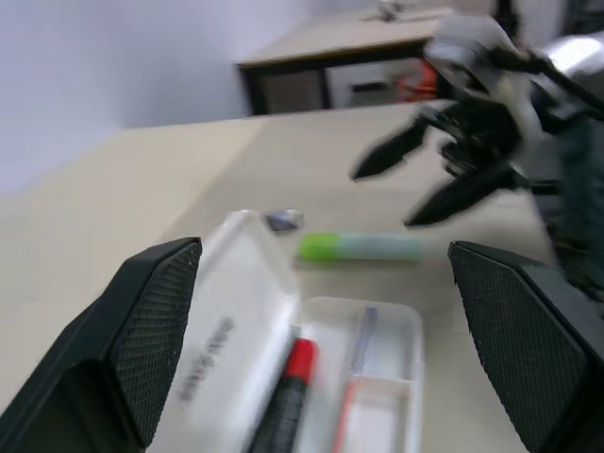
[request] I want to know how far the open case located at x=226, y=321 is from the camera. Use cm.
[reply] Around 21.8 cm.
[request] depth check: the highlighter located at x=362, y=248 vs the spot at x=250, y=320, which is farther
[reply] The highlighter located at x=362, y=248 is deeper.
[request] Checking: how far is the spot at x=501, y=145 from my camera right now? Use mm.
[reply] Approximately 241 mm.
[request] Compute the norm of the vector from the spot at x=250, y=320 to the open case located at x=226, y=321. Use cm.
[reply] 2.4 cm
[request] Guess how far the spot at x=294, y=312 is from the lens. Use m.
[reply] Somewhere near 0.287 m.
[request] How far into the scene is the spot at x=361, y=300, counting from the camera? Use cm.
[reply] Approximately 28.7 cm.
